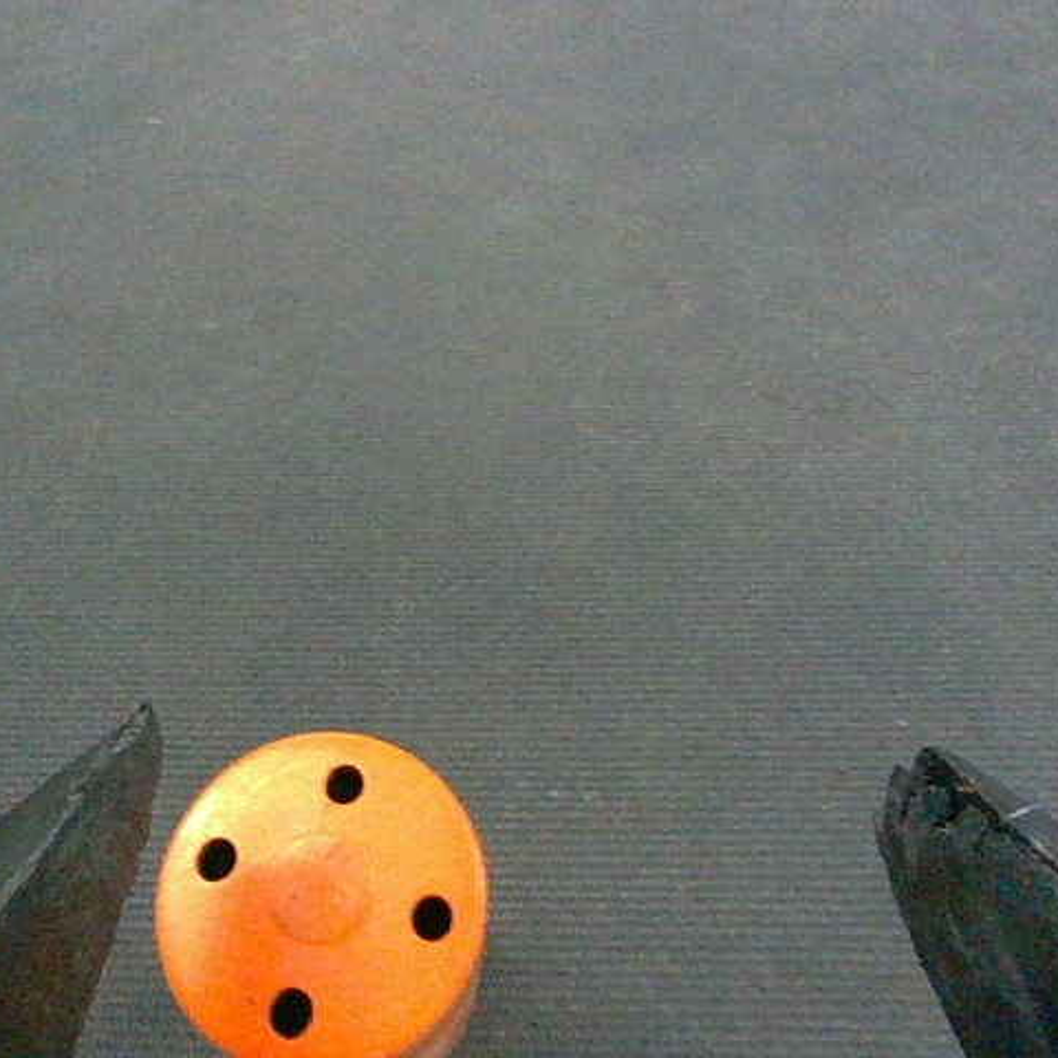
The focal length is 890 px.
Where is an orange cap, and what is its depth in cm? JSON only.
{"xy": [322, 880], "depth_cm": 11.5}
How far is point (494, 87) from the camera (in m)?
0.42
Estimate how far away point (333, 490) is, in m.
0.26
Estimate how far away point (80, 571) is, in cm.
24.8
